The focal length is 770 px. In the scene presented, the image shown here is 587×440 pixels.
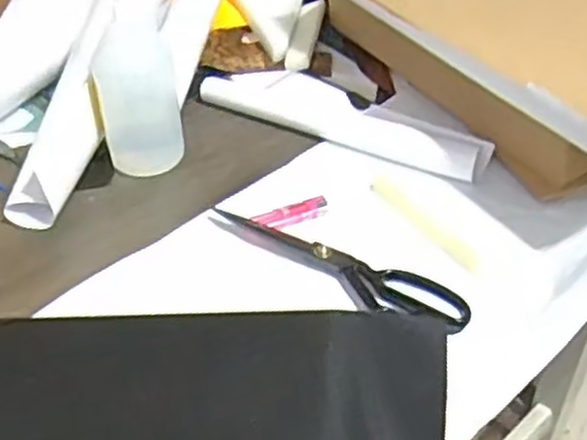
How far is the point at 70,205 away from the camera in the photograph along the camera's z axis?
2.450 ft

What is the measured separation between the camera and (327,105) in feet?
2.769

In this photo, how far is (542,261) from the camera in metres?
0.700

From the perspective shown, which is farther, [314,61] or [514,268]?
[314,61]

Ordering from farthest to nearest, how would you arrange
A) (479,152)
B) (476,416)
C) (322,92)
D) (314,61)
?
(314,61) > (322,92) > (479,152) > (476,416)

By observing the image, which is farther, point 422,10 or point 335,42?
point 335,42

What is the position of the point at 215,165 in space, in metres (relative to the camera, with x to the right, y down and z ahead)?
(-0.080, -0.056, 0.789)

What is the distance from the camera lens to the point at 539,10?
76.8cm

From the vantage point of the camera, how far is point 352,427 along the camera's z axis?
0.307 meters

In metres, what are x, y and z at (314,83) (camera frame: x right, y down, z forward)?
(0.024, -0.156, 0.870)

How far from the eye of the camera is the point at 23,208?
71.2 cm

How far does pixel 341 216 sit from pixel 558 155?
0.216m

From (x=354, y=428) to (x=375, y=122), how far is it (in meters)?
0.547

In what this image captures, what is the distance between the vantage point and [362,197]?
741 millimetres

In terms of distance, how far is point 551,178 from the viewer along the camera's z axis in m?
0.744

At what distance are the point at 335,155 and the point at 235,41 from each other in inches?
10.34

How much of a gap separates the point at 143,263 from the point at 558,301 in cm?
37.2

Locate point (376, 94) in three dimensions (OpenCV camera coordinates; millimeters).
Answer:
(96, -145, 884)

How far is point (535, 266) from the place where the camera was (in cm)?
69.6

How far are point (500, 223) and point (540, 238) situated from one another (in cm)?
4.0

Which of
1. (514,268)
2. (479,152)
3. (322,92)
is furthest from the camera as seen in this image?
(322,92)

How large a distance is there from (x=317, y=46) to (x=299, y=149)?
0.714 ft

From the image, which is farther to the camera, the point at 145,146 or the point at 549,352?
the point at 145,146
